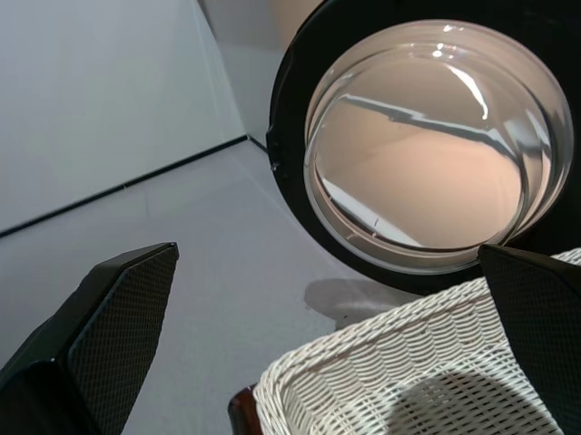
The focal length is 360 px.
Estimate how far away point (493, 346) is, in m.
0.320
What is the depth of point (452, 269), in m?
0.406
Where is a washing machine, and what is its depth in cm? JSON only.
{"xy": [420, 138], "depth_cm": 36.7}
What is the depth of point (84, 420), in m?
0.067
